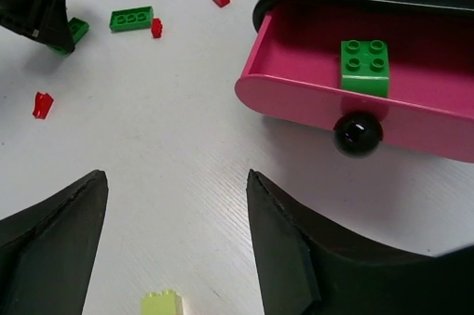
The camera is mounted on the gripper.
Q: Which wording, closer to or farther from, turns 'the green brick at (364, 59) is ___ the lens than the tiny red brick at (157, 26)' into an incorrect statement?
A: farther from
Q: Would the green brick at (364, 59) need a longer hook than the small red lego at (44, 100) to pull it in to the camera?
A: no
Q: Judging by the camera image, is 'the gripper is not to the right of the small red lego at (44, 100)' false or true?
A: false
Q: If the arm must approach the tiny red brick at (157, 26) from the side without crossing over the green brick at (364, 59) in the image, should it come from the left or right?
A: left
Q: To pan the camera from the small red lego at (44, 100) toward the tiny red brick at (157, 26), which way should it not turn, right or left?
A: left
